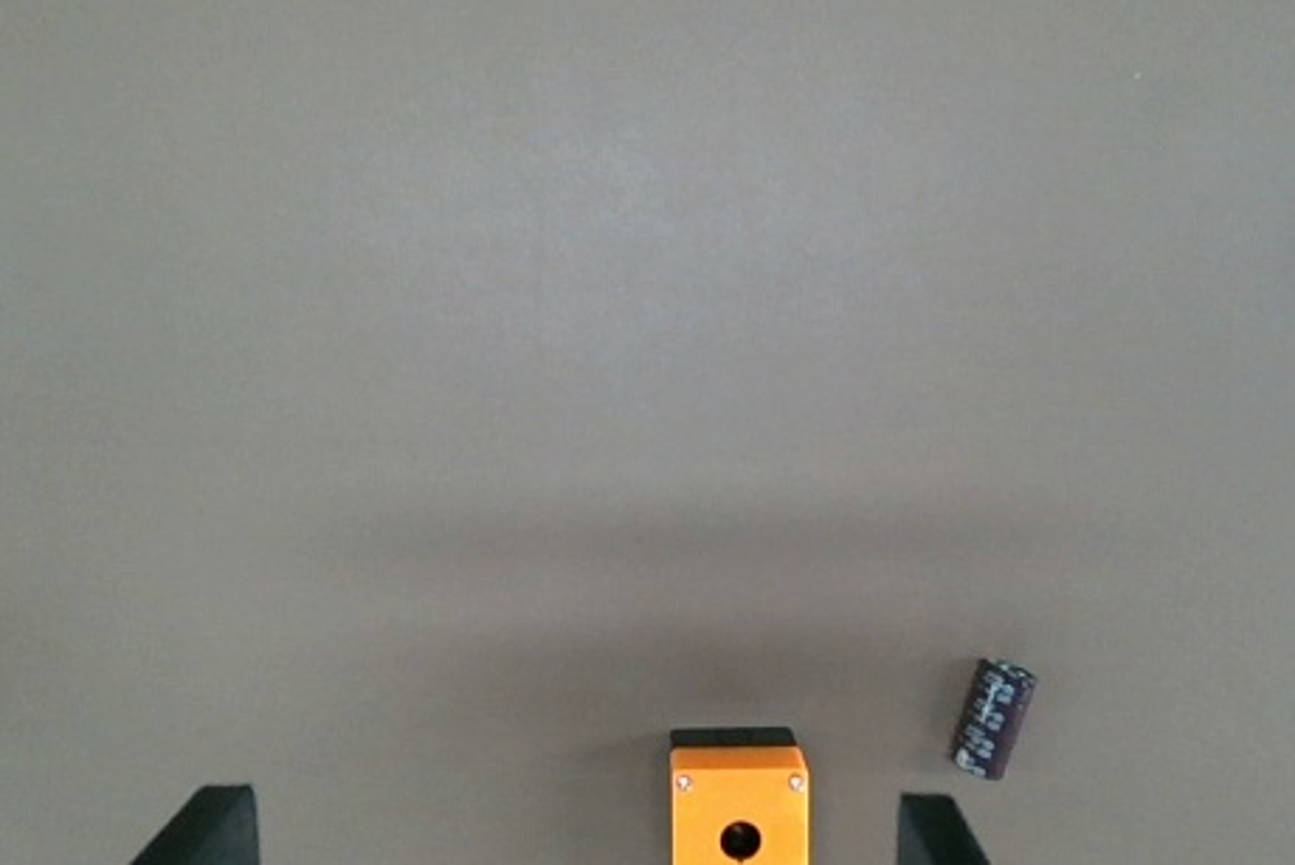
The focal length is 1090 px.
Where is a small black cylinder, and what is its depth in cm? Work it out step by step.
Position in the image: (997, 714)
Edges: (973, 776), (1010, 664)
Size in the image = sqrt((1010 - 973)^2 + (776 - 664)^2) = 118 px
Physical size: about 6.6 cm
Distance = focal length * physical size / size in the image = 1090 * 6.6 / 118 = 61.0 cm
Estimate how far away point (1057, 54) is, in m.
0.597
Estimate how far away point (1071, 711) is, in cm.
62.8
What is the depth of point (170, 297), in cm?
60.6
